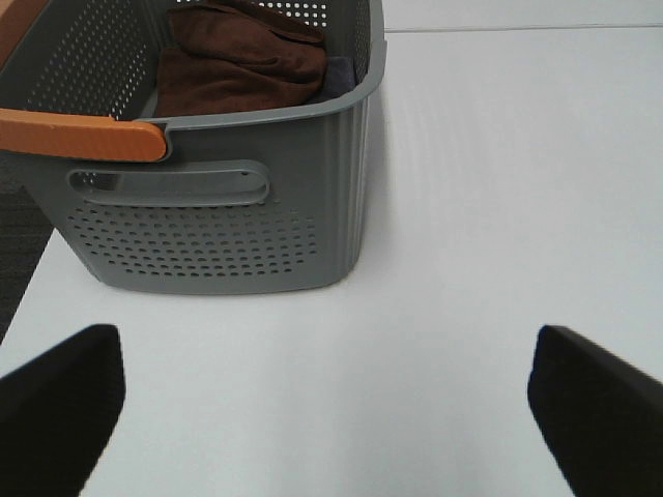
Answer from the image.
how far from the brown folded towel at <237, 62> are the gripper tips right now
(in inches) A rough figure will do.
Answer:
17
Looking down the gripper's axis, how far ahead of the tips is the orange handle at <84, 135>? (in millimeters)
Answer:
150
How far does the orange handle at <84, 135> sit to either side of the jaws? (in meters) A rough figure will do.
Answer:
left 0.12
